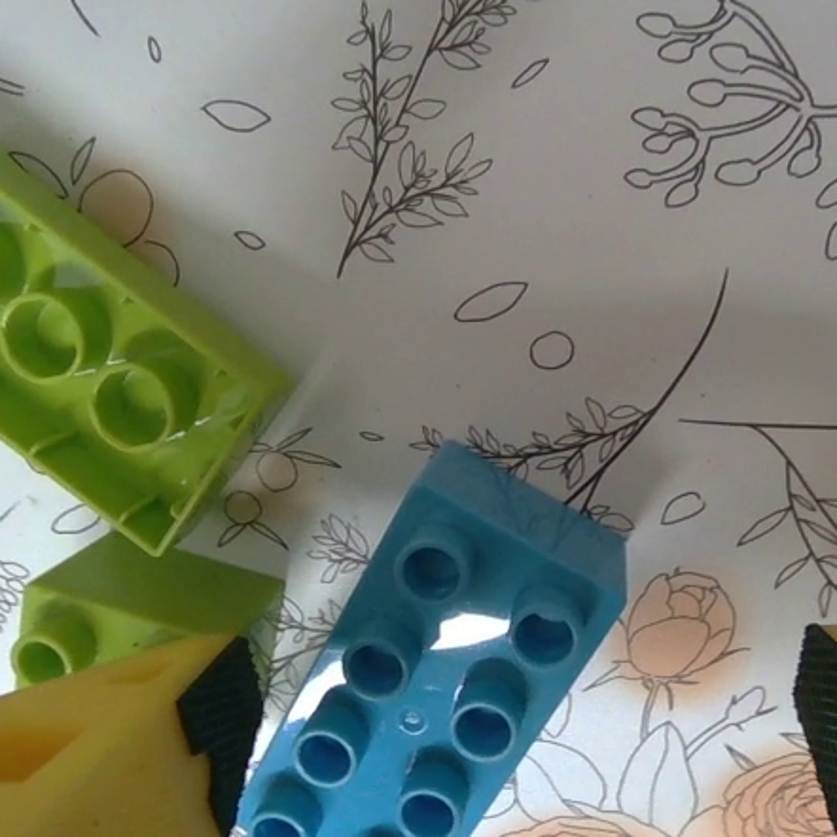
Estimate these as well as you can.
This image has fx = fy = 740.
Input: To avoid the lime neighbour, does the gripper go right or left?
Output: Right
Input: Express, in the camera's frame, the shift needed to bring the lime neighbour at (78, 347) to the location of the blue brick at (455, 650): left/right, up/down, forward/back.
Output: Right: 2.1 inches, then down: 1.6 inches, then back: 0.2 inches
